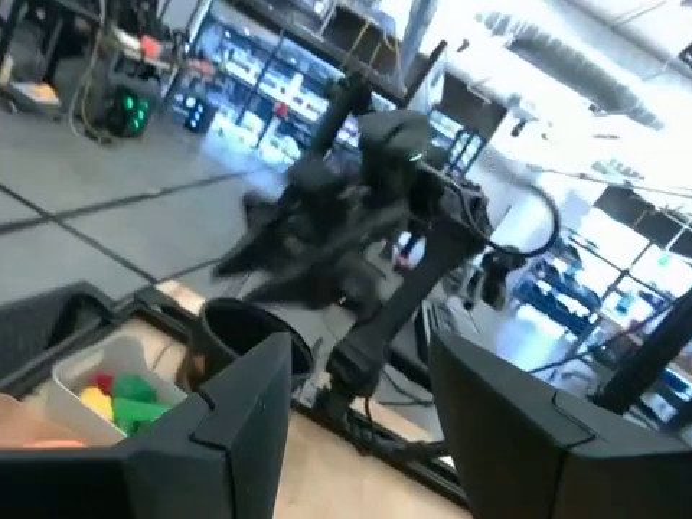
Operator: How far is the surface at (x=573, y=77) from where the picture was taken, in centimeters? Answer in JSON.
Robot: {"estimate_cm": 458.4}
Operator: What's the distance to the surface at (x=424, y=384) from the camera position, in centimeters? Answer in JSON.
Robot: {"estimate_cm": 111.4}
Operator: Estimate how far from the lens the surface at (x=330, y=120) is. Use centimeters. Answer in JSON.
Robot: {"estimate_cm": 120.3}
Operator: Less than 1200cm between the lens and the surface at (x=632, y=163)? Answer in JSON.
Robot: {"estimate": true}
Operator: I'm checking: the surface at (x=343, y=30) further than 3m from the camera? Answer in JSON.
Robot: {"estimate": true}
